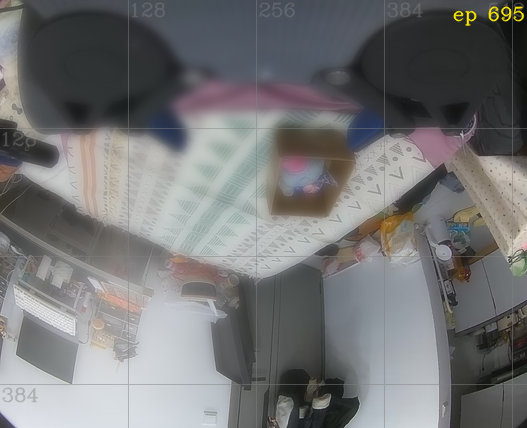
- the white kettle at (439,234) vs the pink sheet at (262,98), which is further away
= white kettle
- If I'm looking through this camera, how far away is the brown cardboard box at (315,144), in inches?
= 18.3
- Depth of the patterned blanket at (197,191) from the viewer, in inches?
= 25.9
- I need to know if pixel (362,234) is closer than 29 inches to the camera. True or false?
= false
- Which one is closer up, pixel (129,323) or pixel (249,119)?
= pixel (249,119)
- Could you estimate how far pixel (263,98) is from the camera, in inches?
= 17.4
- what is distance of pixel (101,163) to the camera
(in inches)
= 22.8
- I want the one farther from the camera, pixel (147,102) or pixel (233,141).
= pixel (233,141)
